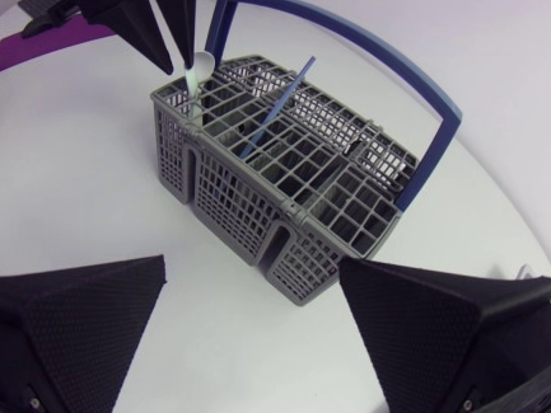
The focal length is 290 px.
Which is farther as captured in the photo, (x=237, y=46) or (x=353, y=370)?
(x=237, y=46)

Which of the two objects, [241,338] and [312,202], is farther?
[241,338]

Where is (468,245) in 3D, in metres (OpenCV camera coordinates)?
(0.310, 0.067, 0.386)

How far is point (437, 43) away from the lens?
0.526m

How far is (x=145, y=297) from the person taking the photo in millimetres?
84

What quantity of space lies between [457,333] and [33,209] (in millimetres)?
369

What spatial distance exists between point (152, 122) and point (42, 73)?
30.4 cm

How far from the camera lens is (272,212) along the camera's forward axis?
0.210 meters

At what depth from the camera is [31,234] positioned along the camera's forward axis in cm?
22.9

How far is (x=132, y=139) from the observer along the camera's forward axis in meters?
0.339

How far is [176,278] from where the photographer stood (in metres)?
0.257

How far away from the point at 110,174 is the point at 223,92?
6.76 inches

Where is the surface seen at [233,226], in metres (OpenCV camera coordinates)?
(-0.038, 0.019, 0.262)

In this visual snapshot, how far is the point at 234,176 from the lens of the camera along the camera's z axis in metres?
0.211

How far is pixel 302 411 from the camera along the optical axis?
213 millimetres

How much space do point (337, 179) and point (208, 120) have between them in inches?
4.50

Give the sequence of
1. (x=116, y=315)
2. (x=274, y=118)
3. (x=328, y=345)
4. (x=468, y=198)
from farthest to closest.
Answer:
1. (x=468, y=198)
2. (x=328, y=345)
3. (x=274, y=118)
4. (x=116, y=315)

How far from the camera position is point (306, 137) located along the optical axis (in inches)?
8.98

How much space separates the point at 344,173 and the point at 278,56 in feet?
1.522

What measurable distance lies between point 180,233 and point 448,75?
0.661m

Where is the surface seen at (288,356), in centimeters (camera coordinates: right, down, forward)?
(1.4, 13.9, 24.2)

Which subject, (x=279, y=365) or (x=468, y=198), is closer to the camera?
(x=279, y=365)

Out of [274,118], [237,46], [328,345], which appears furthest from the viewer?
[237,46]
